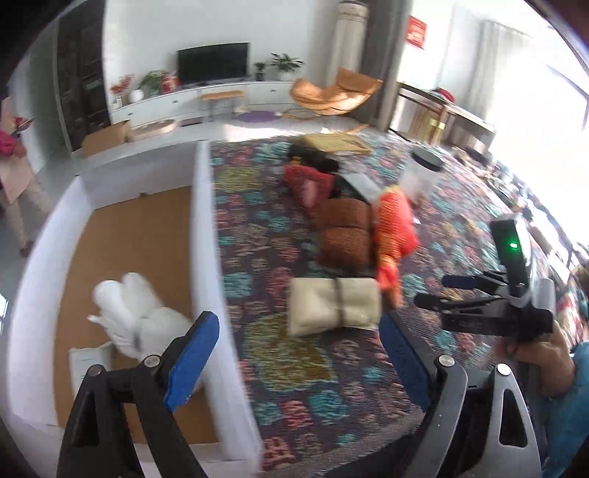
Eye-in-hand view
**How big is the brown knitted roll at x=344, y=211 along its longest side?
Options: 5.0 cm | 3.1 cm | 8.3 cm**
8.3 cm

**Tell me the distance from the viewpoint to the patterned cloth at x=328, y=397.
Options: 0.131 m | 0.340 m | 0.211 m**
0.211 m

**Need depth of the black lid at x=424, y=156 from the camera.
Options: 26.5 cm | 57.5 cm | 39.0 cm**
39.0 cm

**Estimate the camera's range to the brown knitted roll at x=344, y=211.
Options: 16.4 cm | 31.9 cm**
31.9 cm

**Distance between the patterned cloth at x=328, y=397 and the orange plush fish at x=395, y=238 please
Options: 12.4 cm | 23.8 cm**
23.8 cm

